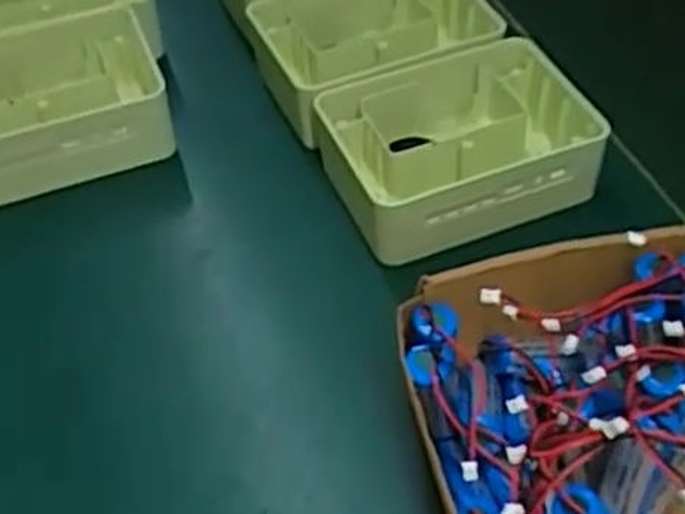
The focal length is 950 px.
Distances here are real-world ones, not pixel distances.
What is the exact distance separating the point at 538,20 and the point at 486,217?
79.3 centimetres

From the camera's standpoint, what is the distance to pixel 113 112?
21.65 inches

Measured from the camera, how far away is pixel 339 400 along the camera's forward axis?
465mm

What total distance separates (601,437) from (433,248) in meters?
0.208

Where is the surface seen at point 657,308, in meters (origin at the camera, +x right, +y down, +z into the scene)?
(0.133, 0.022, 0.396)

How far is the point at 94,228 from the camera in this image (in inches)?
22.28

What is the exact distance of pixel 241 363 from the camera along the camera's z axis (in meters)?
0.495

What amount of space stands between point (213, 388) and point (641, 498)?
22.1 centimetres

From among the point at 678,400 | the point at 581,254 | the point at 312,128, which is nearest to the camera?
the point at 678,400

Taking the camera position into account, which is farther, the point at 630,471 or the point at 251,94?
the point at 251,94

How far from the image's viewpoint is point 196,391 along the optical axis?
0.496 meters

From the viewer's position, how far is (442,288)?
41.1 cm

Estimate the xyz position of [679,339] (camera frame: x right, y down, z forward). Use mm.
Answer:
(136, 33, 376)

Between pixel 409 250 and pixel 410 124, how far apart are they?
11.0 centimetres

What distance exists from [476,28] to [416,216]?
0.163 metres

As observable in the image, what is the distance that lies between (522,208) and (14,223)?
29.8 centimetres

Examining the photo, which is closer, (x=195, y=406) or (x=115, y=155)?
(x=195, y=406)

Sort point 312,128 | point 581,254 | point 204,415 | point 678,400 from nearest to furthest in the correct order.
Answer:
point 678,400 → point 581,254 → point 204,415 → point 312,128

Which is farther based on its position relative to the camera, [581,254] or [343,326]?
[343,326]

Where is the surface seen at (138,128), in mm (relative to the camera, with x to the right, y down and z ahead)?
(-119, -75, 560)

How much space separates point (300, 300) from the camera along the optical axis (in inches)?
19.96

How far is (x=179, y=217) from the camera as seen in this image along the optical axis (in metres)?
0.558

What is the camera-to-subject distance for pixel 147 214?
565 mm
